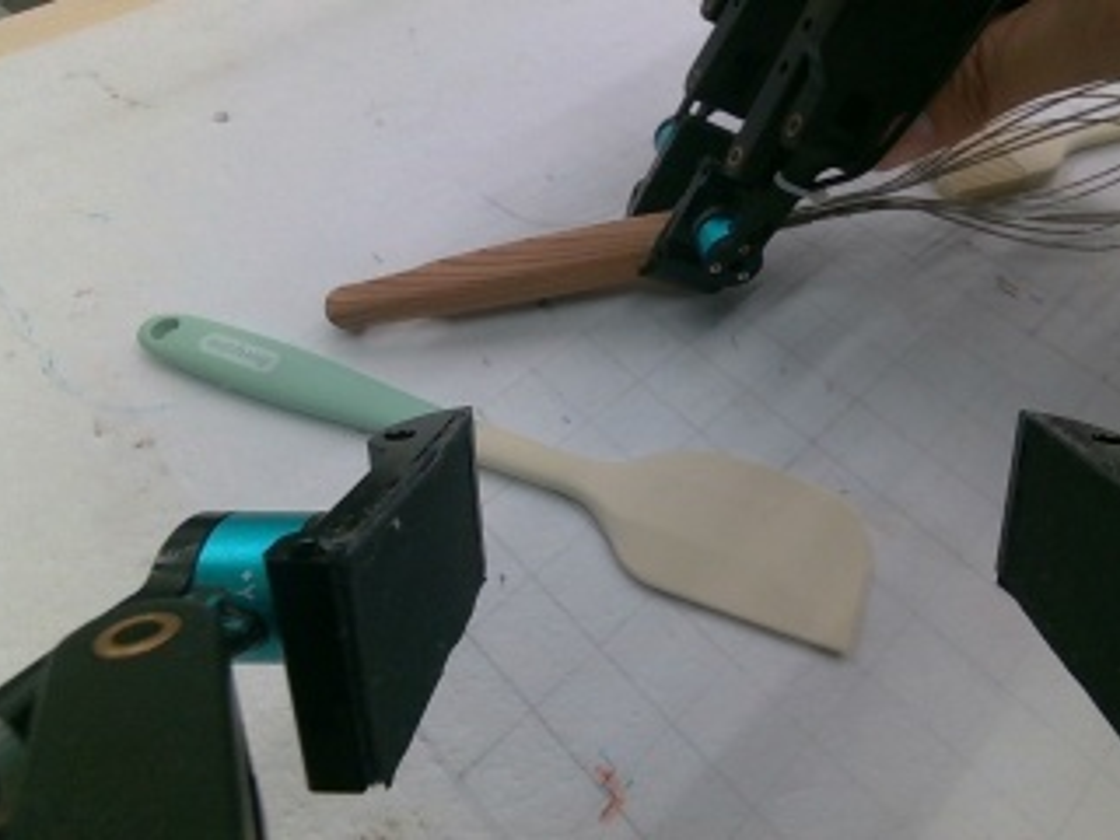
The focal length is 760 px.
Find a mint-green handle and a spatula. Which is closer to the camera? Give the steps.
Mint-green handle: pixel (222, 355), depth ~ 20.9 cm
Spatula: pixel (736, 537), depth ~ 18.8 cm
Depths: 18.8 < 20.9
Closer to the camera: spatula
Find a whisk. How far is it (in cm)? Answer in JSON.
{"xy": [1104, 204], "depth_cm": 26.4}
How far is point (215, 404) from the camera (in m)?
0.208
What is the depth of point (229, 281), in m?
0.233
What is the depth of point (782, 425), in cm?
20.9
